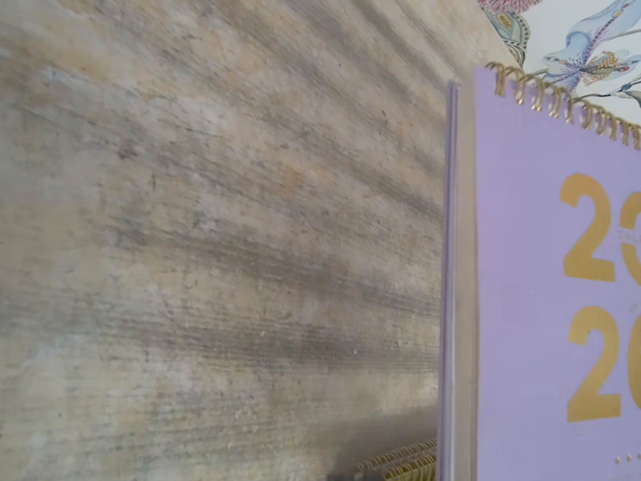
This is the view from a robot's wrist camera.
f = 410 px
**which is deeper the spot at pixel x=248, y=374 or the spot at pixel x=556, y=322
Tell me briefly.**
I'd go with the spot at pixel x=248, y=374.

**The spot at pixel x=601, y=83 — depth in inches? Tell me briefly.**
Approximately 21.0 inches.

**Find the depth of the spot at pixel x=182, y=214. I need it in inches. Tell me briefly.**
The camera is 7.2 inches from the spot at pixel x=182, y=214.

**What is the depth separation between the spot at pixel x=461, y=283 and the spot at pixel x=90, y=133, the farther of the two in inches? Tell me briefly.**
The spot at pixel x=90, y=133 is farther by 1.8 inches.

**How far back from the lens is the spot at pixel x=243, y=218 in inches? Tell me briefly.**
8.0 inches from the camera.

